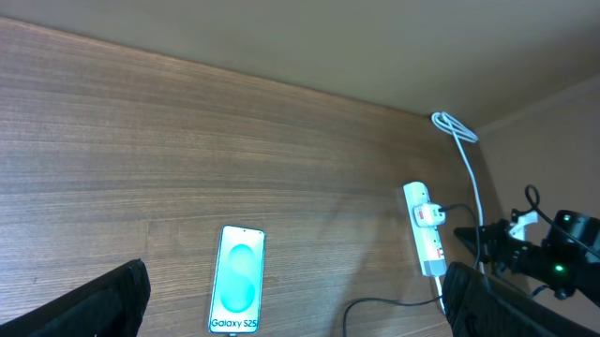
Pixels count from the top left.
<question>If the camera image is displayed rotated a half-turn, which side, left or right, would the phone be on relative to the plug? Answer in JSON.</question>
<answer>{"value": "right"}</answer>
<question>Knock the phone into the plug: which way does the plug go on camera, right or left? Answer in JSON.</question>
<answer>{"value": "right"}</answer>
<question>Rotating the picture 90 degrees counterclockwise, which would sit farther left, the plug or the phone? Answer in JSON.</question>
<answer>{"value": "the plug"}</answer>
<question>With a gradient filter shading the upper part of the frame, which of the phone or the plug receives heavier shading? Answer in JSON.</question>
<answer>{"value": "the plug"}</answer>
